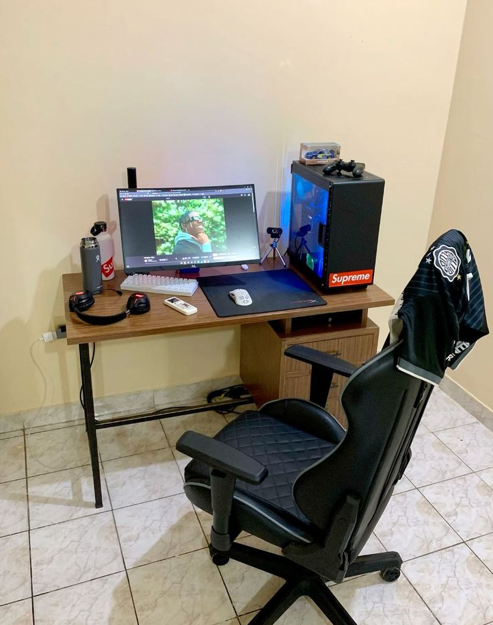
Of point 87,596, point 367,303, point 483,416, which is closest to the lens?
point 87,596

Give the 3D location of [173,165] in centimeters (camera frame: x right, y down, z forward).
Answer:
(-30, -61, 233)

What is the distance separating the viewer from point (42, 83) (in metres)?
2.06

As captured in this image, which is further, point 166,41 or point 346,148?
point 346,148

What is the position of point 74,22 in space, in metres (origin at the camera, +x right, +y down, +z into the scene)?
(-0.61, -1.04, 2.01)

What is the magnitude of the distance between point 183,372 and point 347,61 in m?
1.59

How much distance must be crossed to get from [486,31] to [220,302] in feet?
5.39

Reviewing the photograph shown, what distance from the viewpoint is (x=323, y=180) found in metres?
2.10

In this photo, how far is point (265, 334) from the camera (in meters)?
2.37

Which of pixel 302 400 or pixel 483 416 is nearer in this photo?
pixel 302 400

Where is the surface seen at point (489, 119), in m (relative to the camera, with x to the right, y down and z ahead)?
(1.07, -0.85, 2.47)

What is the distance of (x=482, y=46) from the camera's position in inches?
95.7

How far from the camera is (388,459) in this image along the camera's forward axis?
4.24ft

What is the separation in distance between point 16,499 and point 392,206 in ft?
6.92

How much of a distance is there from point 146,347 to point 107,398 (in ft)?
1.03

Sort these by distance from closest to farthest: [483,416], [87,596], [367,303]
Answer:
[87,596]
[367,303]
[483,416]

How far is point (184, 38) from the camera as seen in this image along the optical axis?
215cm

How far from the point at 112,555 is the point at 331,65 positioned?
2105mm

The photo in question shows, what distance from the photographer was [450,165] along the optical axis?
8.84 feet

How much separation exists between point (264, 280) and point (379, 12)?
3.99 feet

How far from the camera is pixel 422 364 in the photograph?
3.79ft

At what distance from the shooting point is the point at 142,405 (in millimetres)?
2733

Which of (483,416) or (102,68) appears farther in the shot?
(483,416)
